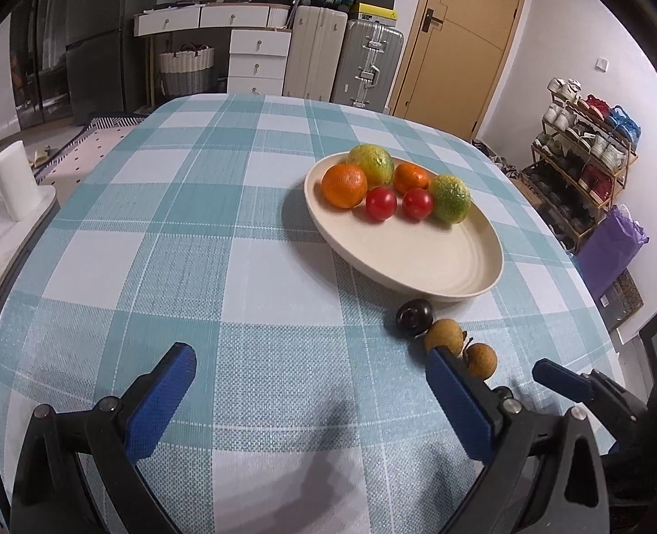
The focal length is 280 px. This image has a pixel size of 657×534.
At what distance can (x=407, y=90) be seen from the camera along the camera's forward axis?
8.083 ft

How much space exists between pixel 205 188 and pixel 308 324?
0.203 metres

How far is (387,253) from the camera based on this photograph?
0.279 meters

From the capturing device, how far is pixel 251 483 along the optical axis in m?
0.124

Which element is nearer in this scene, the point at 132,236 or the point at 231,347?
the point at 231,347

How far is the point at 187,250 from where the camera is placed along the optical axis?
0.228 metres

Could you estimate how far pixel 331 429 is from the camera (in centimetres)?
16.0

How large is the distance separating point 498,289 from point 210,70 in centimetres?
232.3

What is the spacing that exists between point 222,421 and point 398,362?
0.136 meters

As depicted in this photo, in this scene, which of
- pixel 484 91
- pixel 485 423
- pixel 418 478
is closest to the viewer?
pixel 485 423

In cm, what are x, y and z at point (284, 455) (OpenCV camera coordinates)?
(-2.5, 11.8, 14.2)

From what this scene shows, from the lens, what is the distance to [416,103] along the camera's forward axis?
2.574 metres

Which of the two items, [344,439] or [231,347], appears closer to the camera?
[344,439]

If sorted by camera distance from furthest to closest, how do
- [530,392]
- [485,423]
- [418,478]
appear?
[530,392]
[418,478]
[485,423]

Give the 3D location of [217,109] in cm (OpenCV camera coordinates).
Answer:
(-22.4, -32.5, 46.7)

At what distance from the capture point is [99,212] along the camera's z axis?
0.230 meters

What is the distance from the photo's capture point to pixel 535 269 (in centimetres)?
34.8

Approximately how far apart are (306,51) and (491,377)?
204.9cm

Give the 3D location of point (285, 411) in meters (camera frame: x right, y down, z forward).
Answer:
(-0.027, 0.094, 0.162)

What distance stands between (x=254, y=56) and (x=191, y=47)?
62.8 cm

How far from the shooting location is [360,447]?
0.506ft

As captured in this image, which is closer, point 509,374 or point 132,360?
point 132,360

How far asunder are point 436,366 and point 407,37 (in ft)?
10.145
